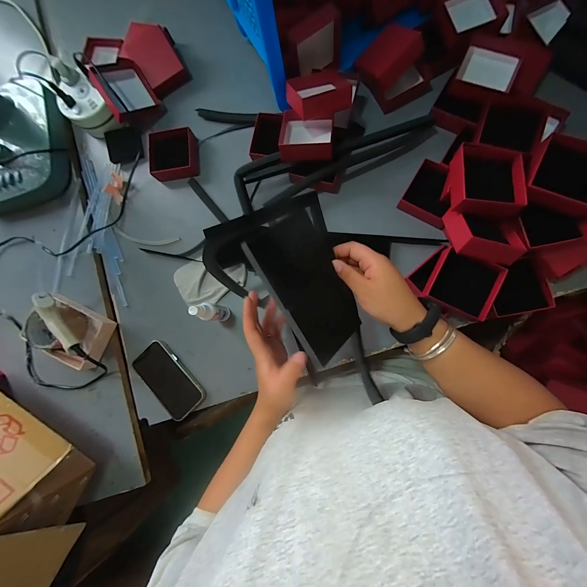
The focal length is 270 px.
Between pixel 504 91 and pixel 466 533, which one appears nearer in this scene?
pixel 466 533

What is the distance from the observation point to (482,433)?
0.760 feet

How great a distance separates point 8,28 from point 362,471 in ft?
4.304

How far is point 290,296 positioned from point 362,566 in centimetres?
23.9

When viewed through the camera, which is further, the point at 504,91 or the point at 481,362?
the point at 504,91

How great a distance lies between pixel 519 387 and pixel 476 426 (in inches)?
4.16

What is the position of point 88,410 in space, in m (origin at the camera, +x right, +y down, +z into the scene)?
(-0.403, 0.231, 0.525)

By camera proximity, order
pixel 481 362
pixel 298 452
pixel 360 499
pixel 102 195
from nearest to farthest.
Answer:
pixel 360 499 < pixel 298 452 < pixel 481 362 < pixel 102 195

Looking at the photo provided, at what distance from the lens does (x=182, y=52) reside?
0.600m

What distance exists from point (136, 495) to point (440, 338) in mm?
1159

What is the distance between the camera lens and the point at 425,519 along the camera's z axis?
190mm

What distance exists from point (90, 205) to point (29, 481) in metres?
0.511

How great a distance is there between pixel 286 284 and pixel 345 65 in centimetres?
47.8

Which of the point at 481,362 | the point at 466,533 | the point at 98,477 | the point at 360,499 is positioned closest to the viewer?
the point at 466,533

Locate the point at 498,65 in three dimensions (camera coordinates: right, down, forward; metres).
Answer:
(0.352, -0.391, 0.457)

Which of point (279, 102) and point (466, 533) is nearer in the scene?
point (466, 533)

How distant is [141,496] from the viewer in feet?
3.125

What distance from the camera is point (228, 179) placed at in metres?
0.552

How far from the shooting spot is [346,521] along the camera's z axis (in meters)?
0.204

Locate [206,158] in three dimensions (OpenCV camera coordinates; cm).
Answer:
(-18.2, -28.3, 56.0)

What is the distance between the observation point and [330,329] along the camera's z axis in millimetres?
332

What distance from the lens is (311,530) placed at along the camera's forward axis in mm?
205

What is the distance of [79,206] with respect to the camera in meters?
0.588
